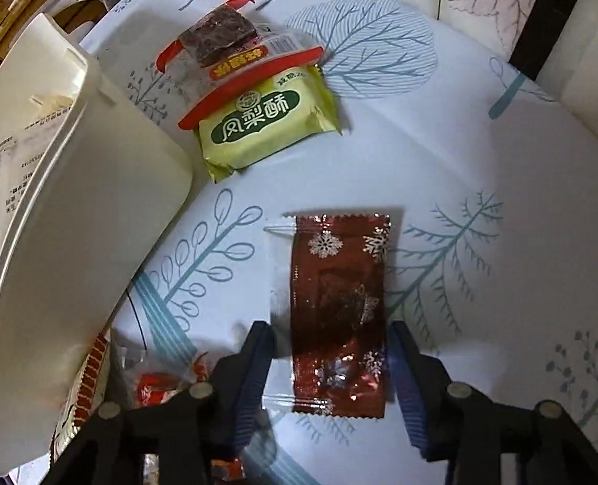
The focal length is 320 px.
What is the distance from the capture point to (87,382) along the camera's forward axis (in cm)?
12.8

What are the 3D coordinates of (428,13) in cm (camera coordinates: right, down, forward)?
(7.4, -14.0, 14.6)

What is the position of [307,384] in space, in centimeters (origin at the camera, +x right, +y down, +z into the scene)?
(0.3, 5.9, 12.4)

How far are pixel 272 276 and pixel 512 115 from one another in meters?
0.141

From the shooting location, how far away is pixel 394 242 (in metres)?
0.131

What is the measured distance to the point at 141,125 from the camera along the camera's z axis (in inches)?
4.42

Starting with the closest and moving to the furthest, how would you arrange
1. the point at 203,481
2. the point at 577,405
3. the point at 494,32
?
1. the point at 203,481
2. the point at 577,405
3. the point at 494,32

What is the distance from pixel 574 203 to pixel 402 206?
0.289 ft

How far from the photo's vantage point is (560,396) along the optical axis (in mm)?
96

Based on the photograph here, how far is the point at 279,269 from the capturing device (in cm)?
13.5

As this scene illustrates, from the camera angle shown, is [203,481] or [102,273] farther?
[102,273]

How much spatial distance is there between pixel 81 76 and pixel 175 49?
11.2 centimetres

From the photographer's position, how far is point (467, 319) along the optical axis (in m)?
0.117

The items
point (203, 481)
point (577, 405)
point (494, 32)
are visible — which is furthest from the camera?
point (494, 32)

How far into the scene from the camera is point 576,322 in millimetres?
100

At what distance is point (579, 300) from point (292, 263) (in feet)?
0.437

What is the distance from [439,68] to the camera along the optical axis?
13.8 centimetres

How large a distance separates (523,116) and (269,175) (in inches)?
5.22

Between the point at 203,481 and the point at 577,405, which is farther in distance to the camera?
the point at 577,405

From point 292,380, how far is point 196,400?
6.0 cm

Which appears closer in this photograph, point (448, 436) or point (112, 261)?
point (448, 436)

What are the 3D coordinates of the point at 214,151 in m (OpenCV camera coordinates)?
(-0.040, -0.042, 0.142)

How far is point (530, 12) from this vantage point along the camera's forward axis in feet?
0.296
